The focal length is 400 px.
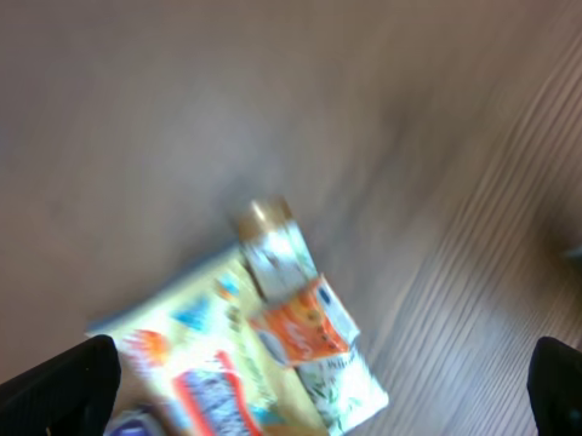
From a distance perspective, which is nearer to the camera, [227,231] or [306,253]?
[306,253]

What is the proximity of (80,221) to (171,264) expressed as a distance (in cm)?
8.3

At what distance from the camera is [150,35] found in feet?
1.138

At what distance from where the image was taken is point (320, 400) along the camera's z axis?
31.8 centimetres

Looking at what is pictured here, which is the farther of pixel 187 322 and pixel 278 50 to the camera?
pixel 278 50

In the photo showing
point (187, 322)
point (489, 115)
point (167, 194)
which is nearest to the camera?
point (187, 322)

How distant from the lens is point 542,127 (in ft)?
1.222

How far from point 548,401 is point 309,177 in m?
0.286

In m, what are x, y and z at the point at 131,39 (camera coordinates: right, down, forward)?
(-0.136, -0.153, 0.346)

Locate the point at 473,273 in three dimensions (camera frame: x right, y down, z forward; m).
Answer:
(0.174, 0.053, 0.364)

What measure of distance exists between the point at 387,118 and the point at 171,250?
8.91 inches

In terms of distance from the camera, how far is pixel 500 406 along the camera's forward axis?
0.364m

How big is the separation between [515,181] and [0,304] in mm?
469

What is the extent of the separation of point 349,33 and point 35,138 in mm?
286

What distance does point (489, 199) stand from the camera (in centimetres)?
36.7

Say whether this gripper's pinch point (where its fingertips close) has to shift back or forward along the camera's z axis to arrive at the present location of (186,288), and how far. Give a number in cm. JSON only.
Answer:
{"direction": "forward", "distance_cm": 21.7}

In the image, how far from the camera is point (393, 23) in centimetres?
36.3

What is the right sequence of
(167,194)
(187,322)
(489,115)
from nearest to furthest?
1. (187,322)
2. (167,194)
3. (489,115)

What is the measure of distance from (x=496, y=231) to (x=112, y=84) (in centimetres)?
37.3

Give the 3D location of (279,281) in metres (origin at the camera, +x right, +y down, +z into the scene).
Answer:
(-0.008, 0.049, 0.306)

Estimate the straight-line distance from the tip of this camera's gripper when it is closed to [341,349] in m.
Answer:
0.181

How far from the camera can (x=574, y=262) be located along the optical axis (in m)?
0.372

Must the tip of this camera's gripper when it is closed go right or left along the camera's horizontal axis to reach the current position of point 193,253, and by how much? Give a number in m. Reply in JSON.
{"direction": "left", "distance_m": 0.089}

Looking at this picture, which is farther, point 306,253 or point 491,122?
point 491,122

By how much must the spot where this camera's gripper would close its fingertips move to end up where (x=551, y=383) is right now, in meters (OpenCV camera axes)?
(0.050, 0.001, -0.015)

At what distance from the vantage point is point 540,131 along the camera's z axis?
372mm

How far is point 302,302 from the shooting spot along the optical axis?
266 millimetres
